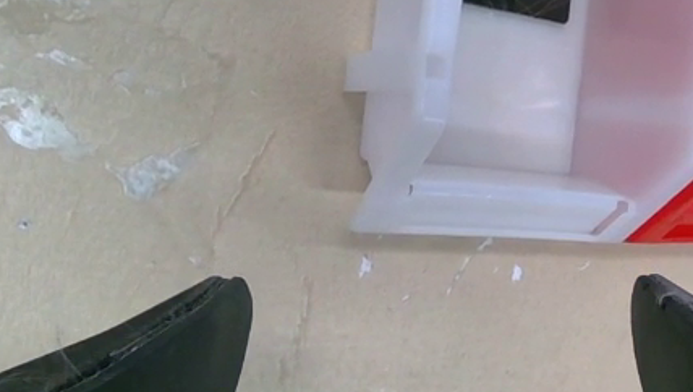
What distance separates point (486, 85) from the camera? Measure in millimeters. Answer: 289
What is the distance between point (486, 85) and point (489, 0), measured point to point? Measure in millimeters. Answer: 35
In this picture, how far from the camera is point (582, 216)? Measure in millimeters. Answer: 264
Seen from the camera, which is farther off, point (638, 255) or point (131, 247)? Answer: point (638, 255)
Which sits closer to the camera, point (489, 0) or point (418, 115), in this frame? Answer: point (418, 115)
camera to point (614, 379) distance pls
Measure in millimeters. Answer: 329
